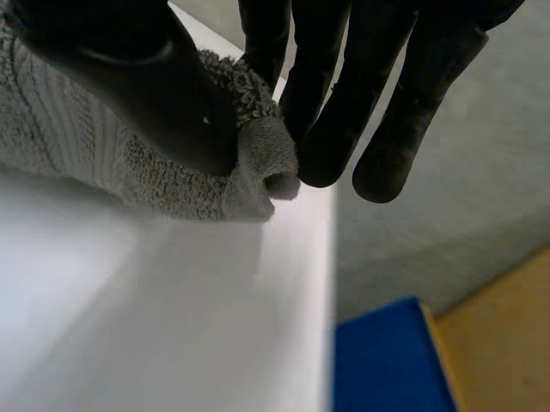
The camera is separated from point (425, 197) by 73.9 cm.
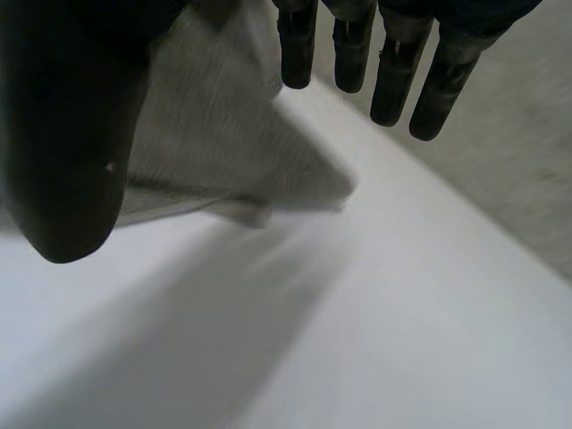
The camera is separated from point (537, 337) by 38.4 cm.
